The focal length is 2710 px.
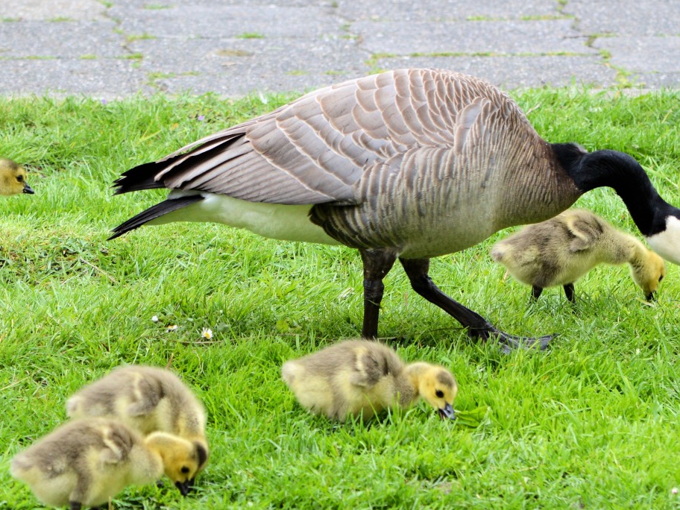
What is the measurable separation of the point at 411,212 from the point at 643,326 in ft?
5.00

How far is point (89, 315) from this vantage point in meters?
10.1

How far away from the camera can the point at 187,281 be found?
10.9m

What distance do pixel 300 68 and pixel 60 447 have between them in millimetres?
7861

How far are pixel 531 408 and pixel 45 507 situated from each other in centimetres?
181

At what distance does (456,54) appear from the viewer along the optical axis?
15.3 metres

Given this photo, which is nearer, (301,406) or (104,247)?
(301,406)

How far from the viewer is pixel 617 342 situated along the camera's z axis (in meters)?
10.1

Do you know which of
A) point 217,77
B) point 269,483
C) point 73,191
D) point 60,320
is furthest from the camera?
point 217,77

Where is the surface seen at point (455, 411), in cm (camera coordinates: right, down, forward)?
(38, 51, 889)

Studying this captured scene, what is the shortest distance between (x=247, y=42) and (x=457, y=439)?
7511 millimetres

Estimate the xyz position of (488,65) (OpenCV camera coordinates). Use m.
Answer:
(0.82, -1.05, 15.10)

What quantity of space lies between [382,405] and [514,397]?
2.05 feet

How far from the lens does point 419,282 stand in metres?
10.1

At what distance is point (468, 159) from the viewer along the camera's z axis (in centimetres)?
917

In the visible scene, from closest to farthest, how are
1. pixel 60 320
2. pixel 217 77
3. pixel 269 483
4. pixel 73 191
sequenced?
pixel 269 483 < pixel 60 320 < pixel 73 191 < pixel 217 77

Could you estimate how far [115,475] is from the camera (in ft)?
24.3

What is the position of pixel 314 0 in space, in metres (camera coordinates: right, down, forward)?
(-0.16, -1.61, 17.15)

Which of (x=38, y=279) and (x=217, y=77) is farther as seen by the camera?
(x=217, y=77)

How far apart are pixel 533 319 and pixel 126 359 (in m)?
1.70

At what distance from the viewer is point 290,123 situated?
953 centimetres

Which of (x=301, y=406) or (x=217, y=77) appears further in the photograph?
(x=217, y=77)

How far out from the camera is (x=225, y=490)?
806 cm
